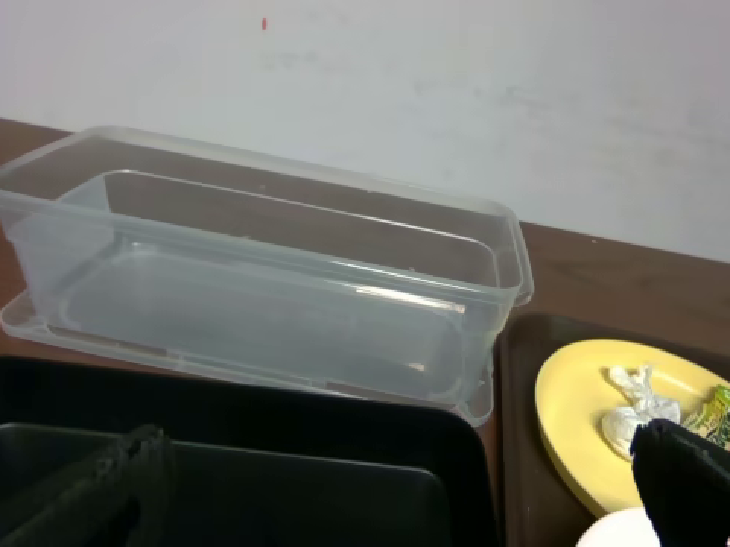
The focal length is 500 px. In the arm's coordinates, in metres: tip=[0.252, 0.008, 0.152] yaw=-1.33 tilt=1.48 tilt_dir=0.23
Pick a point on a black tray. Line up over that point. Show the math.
Black tray: at (314, 470)
Going straight down, the gripper lands: below the picture
Gap right in the picture ~ -0.015 m
Gap up in the picture ~ 0.111 m
Picture right, in the arm's axes = (cos(yaw), sin(yaw)) = (cos(-1.33), sin(-1.33)) = (0.238, -0.971)
Picture up, in the arm's axes = (-sin(yaw), cos(yaw)) = (0.971, 0.238)
Move = gap right * picture right + gap up * picture up = -0.015 * (0.238, -0.971) + 0.111 * (0.971, 0.238) = (0.104, 0.041) m
Target = tip + move = (0.252, 0.008) + (0.104, 0.041) = (0.356, 0.049) m
Distance to move = sqrt(0.104**2 + 0.041**2) = 0.112 m
Lined up before moving (within 0.02 m)? 0.112 >= 0.02, so no
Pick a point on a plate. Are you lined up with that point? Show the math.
Plate: at (577, 395)
Going straight down, the gripper lands: below the picture
Gap right in the picture ~ 0.160 m
Gap up in the picture ~ 0.193 m
Picture right, in the arm's axes = (cos(yaw), sin(yaw)) = (cos(-1.33), sin(-1.33)) = (0.238, -0.971)
Picture up, in the arm's axes = (-sin(yaw), cos(yaw)) = (0.971, 0.238)
Move = gap right * picture right + gap up * picture up = 0.160 * (0.238, -0.971) + 0.193 * (0.971, 0.238) = (0.225, -0.109) m
Target = tip + move = (0.252, 0.008) + (0.225, -0.109) = (0.477, -0.101) m
Distance to move = sqrt(0.225**2 + (-0.109)**2) = 0.250 m
Lined up (within 0.02 m)? 0.250 >= 0.02, so no
